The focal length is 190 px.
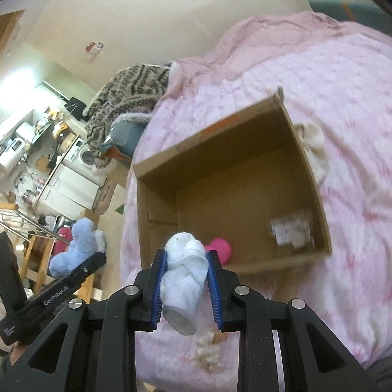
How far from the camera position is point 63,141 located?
2453 millimetres

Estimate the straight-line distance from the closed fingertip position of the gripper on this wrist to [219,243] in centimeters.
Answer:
18.6

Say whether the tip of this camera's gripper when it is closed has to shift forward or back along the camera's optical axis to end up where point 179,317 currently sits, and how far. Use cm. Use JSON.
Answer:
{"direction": "back", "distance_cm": 4.6}

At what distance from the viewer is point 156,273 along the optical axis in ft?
0.296

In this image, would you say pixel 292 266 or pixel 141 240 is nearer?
pixel 292 266

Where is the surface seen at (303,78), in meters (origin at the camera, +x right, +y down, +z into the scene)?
(0.339, -0.374, 0.426)

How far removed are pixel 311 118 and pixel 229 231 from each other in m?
0.313

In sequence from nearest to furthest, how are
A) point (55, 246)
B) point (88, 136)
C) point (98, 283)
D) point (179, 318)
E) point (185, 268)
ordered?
point (179, 318) < point (185, 268) < point (88, 136) < point (98, 283) < point (55, 246)

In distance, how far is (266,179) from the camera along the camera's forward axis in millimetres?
298

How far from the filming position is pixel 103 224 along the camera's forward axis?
2.028 metres

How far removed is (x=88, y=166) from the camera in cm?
263.5

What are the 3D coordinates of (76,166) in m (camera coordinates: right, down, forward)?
(-1.866, -0.492, 2.461)

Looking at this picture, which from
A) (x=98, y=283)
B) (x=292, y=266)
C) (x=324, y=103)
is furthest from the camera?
(x=98, y=283)

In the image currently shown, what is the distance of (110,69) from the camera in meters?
1.331

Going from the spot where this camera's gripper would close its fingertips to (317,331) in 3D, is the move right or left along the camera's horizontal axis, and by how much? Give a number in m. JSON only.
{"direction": "right", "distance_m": 0.053}

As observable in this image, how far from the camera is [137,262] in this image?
47.2cm

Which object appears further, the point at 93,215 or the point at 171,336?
the point at 93,215

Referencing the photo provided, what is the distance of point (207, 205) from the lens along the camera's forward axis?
1.188 ft

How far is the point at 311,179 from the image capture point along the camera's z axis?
0.174 meters

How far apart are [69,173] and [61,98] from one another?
5.003ft

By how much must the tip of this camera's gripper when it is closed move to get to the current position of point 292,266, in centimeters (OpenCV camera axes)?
(14.7, 5.4, 10.2)

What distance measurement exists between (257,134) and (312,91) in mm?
328

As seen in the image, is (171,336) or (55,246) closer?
(171,336)

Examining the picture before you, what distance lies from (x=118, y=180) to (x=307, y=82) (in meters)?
1.073

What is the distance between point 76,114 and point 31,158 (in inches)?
43.01

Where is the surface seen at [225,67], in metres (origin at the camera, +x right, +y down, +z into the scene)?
(0.187, -0.794, 0.934)

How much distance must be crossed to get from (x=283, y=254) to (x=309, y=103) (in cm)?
37.5
